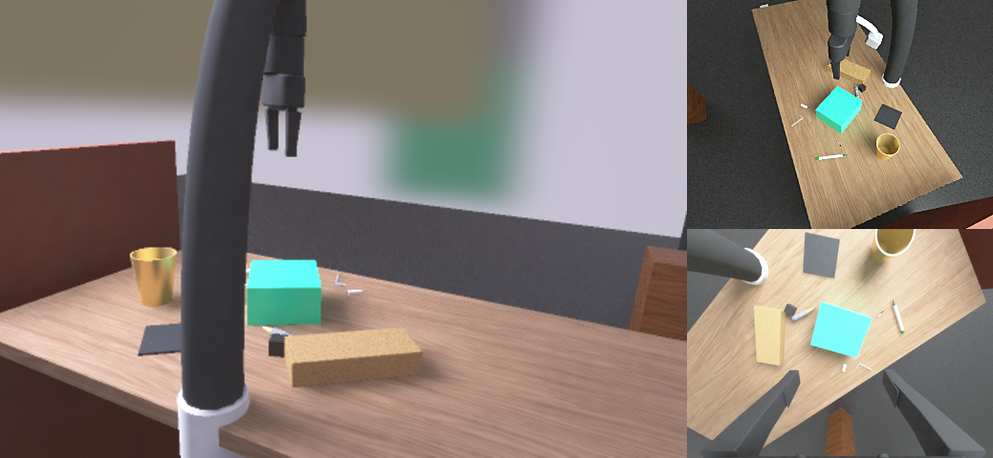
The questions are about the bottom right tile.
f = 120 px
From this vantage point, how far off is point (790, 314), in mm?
371 mm

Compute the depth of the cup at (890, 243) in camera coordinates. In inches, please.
12.7 in

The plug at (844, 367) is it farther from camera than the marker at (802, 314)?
yes

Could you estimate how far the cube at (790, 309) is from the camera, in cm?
36.7 cm

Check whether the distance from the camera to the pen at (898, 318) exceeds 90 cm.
no

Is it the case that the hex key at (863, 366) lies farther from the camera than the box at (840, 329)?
yes

